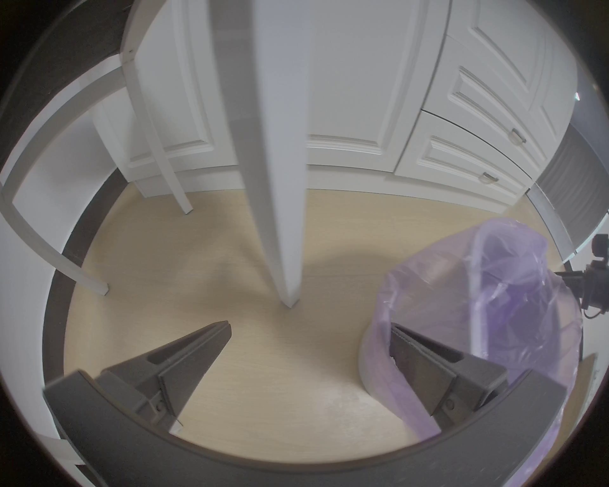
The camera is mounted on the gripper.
### How big is the depth gap between point (350, 176) and point (373, 99) in cm?
Compared with point (373, 99), point (350, 176) is farther from the lens by 17.8 centimetres.

### Let me know the depth of point (256, 273). Measure in cm.
The distance between the lens and point (256, 273) is 31.5 centimetres.

### Q: distance between point (173, 214) and point (350, 176) in cm?
The estimated distance from point (350, 176) to point (173, 214) is 51.0 centimetres.

### Estimate how far from the lens point (173, 214) is. Measure in cm.
Point (173, 214) sits 38.9 centimetres from the camera.

### Between point (325, 312) and point (376, 227), how far is it in cm?
In the real scene, point (376, 227) and point (325, 312) are separated by 24.9 centimetres, point to point.

### Estimate the real-world distance between point (373, 99) and point (347, 383). Measure in cm.
The estimated distance from point (347, 383) to point (373, 99) is 51.7 centimetres.

### What distance is point (325, 312) from the camera at in cm?
In this image, the depth of point (325, 312) is roughly 28.1 centimetres.

### If I'm looking through this camera, how far away is point (376, 227) in cm?
Along the camera's viewing axis, point (376, 227) is 39.8 centimetres out.

